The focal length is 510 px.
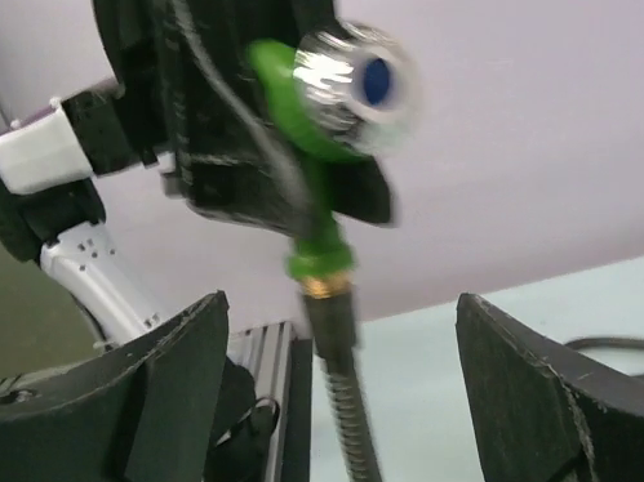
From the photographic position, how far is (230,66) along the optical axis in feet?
0.65

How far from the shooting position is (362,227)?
0.79 meters

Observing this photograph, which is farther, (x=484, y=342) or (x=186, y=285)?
(x=186, y=285)

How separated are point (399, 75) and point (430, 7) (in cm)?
59.2

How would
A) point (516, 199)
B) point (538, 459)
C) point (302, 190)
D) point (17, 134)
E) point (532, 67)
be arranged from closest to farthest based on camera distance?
point (538, 459) → point (302, 190) → point (17, 134) → point (532, 67) → point (516, 199)

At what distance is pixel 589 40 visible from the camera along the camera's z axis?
0.68 metres

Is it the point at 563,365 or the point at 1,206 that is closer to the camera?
the point at 563,365

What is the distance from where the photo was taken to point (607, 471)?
0.204 feet

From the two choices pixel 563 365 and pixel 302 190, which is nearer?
pixel 563 365

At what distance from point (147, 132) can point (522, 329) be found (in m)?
0.28

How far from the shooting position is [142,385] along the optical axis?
0.289 feet

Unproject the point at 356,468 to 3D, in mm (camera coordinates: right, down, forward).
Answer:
(14, 90, 196)

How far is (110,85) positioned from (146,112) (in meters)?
0.03

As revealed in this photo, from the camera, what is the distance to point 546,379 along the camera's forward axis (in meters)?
0.08

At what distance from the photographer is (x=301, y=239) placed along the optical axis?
185mm

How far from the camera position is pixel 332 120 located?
152mm

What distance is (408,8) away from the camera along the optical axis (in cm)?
66.6

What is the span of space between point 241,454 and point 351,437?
37.6 centimetres

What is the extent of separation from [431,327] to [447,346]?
51 mm

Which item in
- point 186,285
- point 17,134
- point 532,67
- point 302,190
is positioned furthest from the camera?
point 186,285

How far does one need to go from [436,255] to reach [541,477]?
0.73m

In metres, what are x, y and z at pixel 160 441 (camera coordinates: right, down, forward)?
(-0.031, 0.038, 0.096)

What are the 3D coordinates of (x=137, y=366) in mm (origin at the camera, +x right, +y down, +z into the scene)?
(-33, 23, 92)
